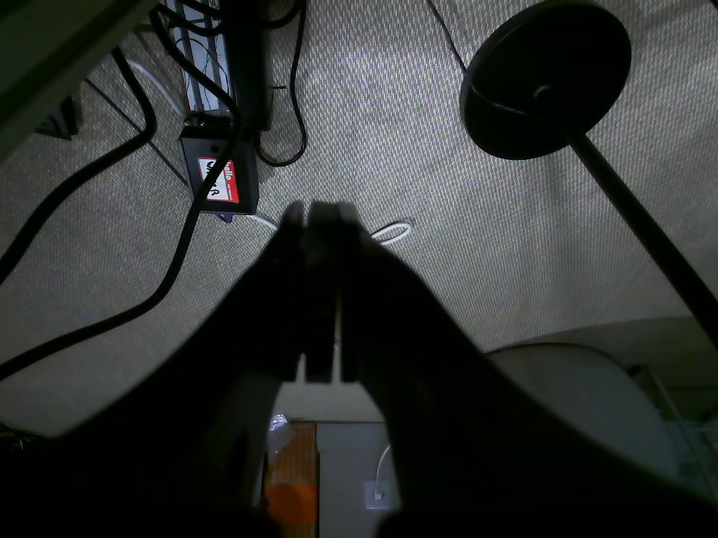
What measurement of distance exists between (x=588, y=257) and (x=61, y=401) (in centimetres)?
160.5

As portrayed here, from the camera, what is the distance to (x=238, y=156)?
1.803ft

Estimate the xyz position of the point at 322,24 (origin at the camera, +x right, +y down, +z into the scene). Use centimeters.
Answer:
(-4.6, -30.9, 51.4)

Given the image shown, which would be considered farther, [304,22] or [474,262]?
[474,262]

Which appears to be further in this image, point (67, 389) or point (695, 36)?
point (67, 389)

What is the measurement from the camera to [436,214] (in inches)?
30.60

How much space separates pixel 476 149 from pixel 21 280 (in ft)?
3.167

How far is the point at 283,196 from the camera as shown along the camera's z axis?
28.20 inches

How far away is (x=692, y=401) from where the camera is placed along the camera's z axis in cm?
155.8

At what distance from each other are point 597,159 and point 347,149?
342 mm

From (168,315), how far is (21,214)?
1.232ft

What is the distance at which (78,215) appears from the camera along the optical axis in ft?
2.343

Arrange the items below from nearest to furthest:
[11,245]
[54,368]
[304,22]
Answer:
[304,22] → [11,245] → [54,368]

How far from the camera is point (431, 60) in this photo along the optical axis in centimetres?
56.1

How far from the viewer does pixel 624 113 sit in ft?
2.120

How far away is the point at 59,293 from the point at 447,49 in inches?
36.48

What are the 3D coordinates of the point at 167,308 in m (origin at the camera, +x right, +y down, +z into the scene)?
(-0.459, 0.096, 0.947)

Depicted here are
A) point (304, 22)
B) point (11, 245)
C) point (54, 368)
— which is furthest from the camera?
point (54, 368)

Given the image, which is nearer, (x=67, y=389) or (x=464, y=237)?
(x=464, y=237)

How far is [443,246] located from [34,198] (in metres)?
0.763

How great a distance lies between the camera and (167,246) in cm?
79.0

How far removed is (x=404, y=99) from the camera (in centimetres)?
59.9

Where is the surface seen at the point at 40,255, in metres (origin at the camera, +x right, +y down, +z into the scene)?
(-0.648, -0.028, 0.784)
